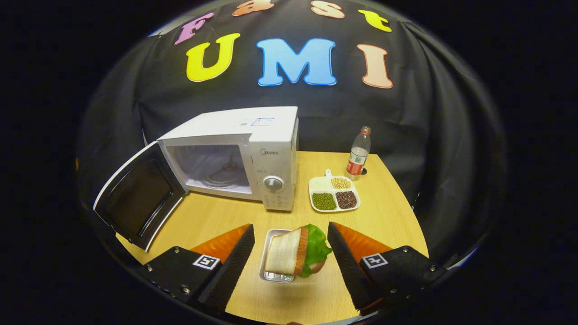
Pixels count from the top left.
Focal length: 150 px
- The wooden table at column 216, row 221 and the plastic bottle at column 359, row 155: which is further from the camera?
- Of the wooden table at column 216, row 221 and the plastic bottle at column 359, row 155, the more remote from the camera is the plastic bottle.
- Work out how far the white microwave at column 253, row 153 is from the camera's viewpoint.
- The z-distance from the camera to the white microwave at column 253, row 153 is 26.6 cm.
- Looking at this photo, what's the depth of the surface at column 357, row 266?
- In this image, the depth of the surface at column 357, row 266 is roughly 6.3 cm.
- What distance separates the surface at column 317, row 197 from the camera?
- The surface at column 317, row 197 is at a depth of 42.5 cm.
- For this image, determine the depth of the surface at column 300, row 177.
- The camera depth at the surface at column 300, row 177 is 53.0 cm.
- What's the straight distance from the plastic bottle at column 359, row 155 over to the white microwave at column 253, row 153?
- The vector from the plastic bottle at column 359, row 155 to the white microwave at column 253, row 153 has a length of 34.9 cm.
